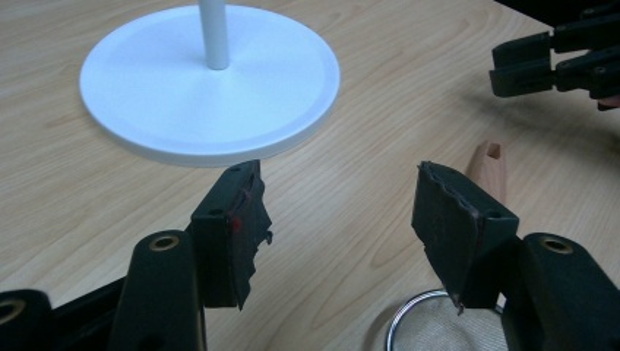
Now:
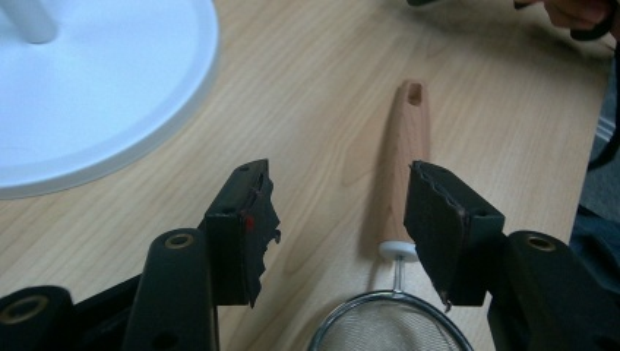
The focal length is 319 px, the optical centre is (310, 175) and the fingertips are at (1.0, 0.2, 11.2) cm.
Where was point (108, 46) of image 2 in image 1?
[261, 77]
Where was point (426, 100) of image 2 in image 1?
[503, 157]
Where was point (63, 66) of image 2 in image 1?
[229, 86]
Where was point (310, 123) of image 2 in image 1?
[402, 158]
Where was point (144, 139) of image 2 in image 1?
[275, 144]
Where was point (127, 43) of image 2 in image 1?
[275, 78]
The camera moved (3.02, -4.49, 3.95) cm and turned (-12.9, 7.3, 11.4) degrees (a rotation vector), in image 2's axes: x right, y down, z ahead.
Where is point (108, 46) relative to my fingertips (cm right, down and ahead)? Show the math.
In image 1: (261, 77)
Lens distortion: small
Corrected for the turn = (261, 77) rotated by (12.9, -7.3, -11.4) degrees = (182, 5)
Parallax in x = 182 - 108 = 74 px
Pixels from centre = 182 - 310 = -128 px
Depth = (focal length · move right - pixels from centre · move ahead) / parallax = (319 · 3.02 - (-128) · 3.95) / 74 = (963.38 - (-505.6)) / 74 = 1468.98 / 74 = 19.9 cm
Right of the camera ≈ -12.7 cm
Down from the camera ≈ -8.2 cm
From the fingertips = (right, down, depth) - fingertips = (-12.7, -8.2, 19.9) - (1.0, 0.2, 11.2) = (-13.7, -8.4, 8.7) cm
If I closed now, would that point be between the fingertips? no
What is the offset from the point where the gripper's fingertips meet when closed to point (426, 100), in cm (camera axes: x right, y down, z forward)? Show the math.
In image 1: (503, 157)
Lens distortion: small
Corrected for the turn = (503, 157) rotated by (12.9, -7.3, -11.4) degrees = (445, 53)
Parallax in y = 53 - 100 = -47 px
Pixels from centre = 53 - 175 = -122 px
Depth = (focal length · move down - pixels from centre · move ahead) / parallax = (319 · (-4.49) - (-122) · 3.95) / (-47) = (-1432.31 - (-481.9)) / (-47) = -950.41 / (-47) = 20.2 cm
Right of the camera = (x - centre x) · depth / focal length = (426 - 310) · 20.2 / 319 = 7.3 cm
Down from the camera = (y - centre y) · depth / focal length = (100 - 175) · 20.2 / 319 = -4.7 cm
From the fingertips = (right, down, depth) - fingertips = (7.3, -4.7, 20.2) - (1.0, 0.2, 11.2) = (6.3, -4.9, 9.0) cm
If I closed now, would that point be between the fingertips? no
